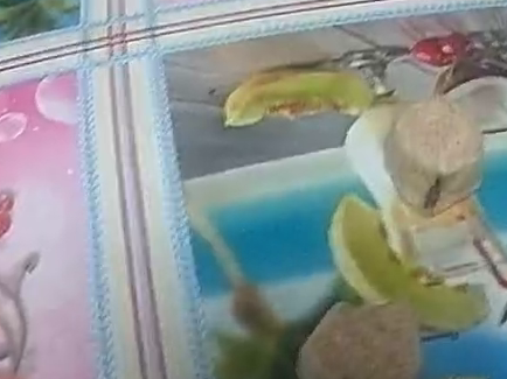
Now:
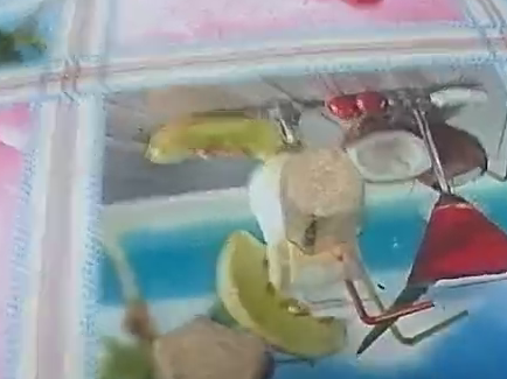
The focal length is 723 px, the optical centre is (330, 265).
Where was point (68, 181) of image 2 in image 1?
[136, 155]
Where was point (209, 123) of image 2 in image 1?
[287, 78]
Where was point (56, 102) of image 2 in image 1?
[105, 67]
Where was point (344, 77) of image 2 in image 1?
[421, 20]
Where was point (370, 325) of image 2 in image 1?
out of view
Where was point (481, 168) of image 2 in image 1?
out of view
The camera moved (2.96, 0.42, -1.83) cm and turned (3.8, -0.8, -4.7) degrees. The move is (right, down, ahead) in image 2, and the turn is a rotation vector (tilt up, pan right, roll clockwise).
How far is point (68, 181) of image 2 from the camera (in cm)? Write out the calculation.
Same point in image 1: (136, 155)
Lens distortion: too large to triangulate
Estimated depth ≈ 18.7 cm
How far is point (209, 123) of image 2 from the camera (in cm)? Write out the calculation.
Same point in image 1: (287, 78)
Lens distortion: small
Without the rotation = (287, 78) rotated by (-3.8, 0.8, 4.7) degrees = (311, 126)
Shift in x = 311 − 209 = 102 px
Pixels from centre = 311 − 330 = -19 px
Depth = (focal length × move right − pixels from centre × move ahead) ÷ shift = (723 × 2.96 − (-19) × (-1.83)) ÷ 102 = (2140.08 − 34.77) ÷ 102 = 2105.31 ÷ 102 = 20.6 cm
